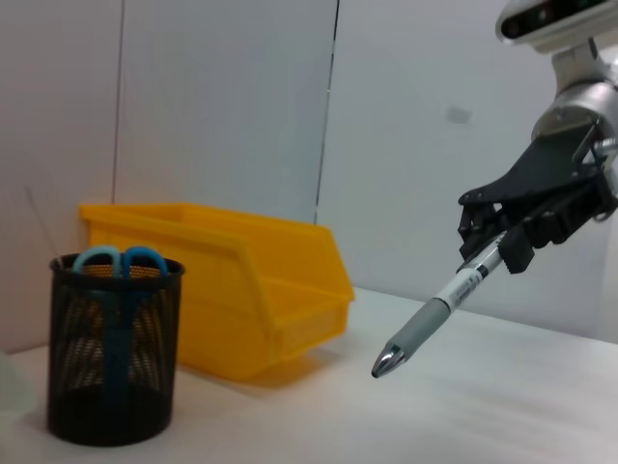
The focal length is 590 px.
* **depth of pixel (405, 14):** 83 centimetres
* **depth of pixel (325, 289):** 56 centimetres
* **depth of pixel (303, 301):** 56 centimetres
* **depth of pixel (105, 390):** 36 centimetres
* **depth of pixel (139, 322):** 36 centimetres
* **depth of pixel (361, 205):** 87 centimetres
